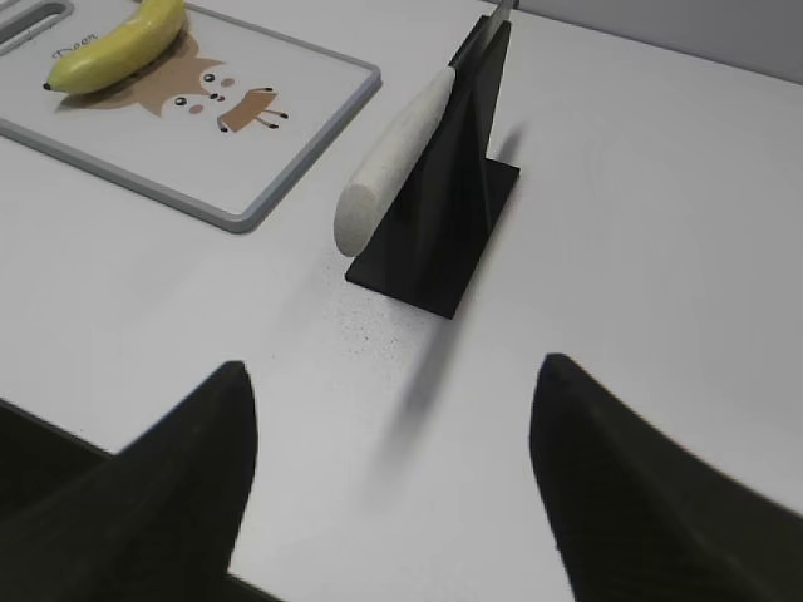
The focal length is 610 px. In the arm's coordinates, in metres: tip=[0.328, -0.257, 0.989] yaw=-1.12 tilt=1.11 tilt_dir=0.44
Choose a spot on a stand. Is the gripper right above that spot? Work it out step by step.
Stand: at (446, 213)
Going straight down, the gripper lands: below the picture
Error right in the picture ≈ 0.040 m
Error up in the picture ≈ 0.231 m
Picture right, in the arm's axes = (cos(yaw), sin(yaw)) = (cos(-1.12), sin(-1.12)) = (0.436, -0.900)
Picture up, in the arm's axes = (-sin(yaw), cos(yaw)) = (0.900, 0.436)
Move = error right × picture right + error up × picture up = 0.040 × (0.436, -0.900) + 0.231 × (0.900, 0.436) = (0.225, 0.065) m
Goal = tip + move = (0.328, -0.257) + (0.225, 0.065) = (0.553, -0.192) m
Distance to move = √(0.225² + 0.065²) = 0.234 m
Lined up (within 0.02 m)? 0.234 ≥ 0.02, so no
